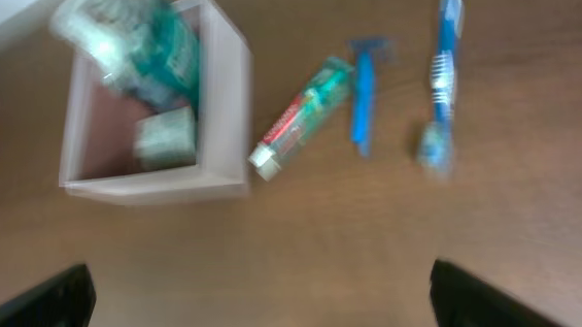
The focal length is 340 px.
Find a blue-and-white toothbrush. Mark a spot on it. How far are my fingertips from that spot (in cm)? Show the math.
Where the fingertips would meet: at (252, 281), depth ≈ 9.5 cm
Blue-and-white toothbrush: at (436, 149), depth ≈ 28.9 cm
Ahead = object depth − fingertip depth = 28.9 − 9.5 = 19.4 cm
Right of the fingertips ≈ 15.9 cm
Down from the fingertips ≈ -4.3 cm
Straight-line distance = √(ahead² + right² + down²) = √(19.4² + 15.9² + (-4.3)²) = 25.4 cm
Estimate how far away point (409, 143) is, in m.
0.316
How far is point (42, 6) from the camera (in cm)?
67.4
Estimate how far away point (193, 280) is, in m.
0.384
